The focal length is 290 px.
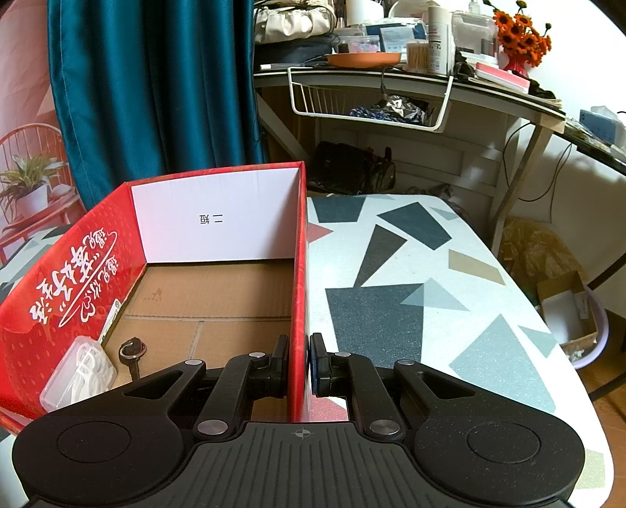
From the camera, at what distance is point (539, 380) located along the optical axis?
206 millimetres

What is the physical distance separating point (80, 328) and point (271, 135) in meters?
0.794

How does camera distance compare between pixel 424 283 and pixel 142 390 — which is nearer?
pixel 142 390

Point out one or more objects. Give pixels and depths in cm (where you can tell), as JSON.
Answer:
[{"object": "key", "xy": [133, 352], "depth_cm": 23.4}, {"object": "clear plastic case", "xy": [80, 377]}]

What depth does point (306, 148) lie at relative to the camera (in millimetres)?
1008

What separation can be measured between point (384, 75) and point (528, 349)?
0.528 meters

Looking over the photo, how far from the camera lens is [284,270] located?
1.126ft

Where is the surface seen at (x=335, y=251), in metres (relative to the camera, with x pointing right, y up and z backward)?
(0.044, 0.029, -0.391)

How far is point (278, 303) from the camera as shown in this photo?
0.303m

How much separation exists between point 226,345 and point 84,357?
135mm

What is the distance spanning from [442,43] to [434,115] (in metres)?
0.176

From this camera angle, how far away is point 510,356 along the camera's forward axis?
0.235 m

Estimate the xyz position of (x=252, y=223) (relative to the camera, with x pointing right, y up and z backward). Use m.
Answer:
(-0.059, 0.058, -0.333)

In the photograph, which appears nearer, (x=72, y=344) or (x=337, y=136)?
(x=72, y=344)

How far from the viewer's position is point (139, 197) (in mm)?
313

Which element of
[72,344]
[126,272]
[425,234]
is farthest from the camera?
[425,234]

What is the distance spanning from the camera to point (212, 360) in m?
0.236

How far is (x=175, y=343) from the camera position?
0.865 ft
